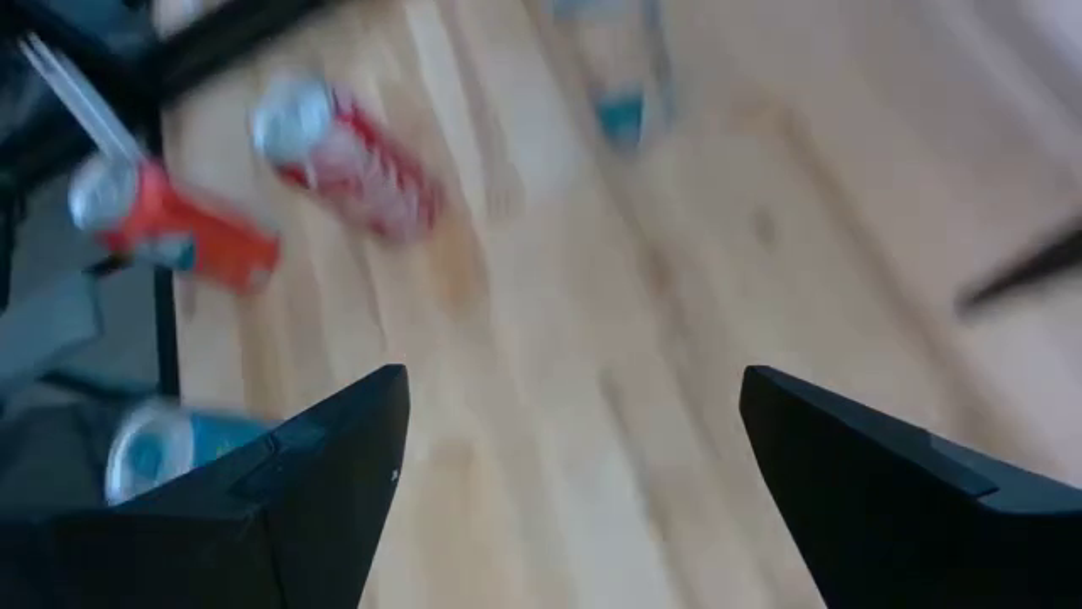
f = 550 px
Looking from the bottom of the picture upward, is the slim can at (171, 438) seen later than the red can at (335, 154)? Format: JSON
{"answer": "no"}
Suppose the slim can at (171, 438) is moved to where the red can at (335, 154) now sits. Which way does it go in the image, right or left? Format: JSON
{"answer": "right"}
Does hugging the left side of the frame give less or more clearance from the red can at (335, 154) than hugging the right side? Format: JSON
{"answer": "less"}
